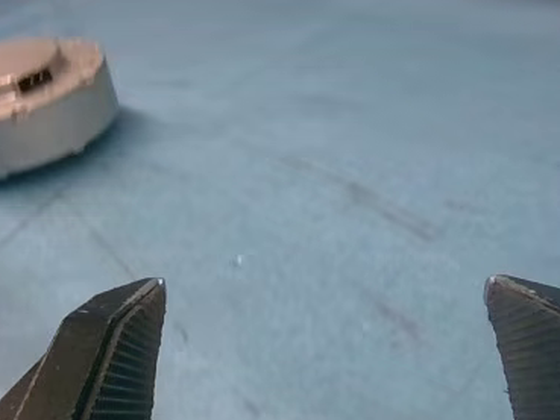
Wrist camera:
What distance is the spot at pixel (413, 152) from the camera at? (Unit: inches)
Its depth is about 10.2 inches.
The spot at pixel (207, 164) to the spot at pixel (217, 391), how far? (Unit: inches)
About 4.9 inches.
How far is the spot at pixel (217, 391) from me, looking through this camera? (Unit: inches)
I'd estimate 6.6 inches.
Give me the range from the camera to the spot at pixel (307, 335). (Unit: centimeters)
Depth: 18.1 centimeters.
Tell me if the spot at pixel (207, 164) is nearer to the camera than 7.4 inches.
No
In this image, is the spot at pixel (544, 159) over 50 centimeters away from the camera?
No
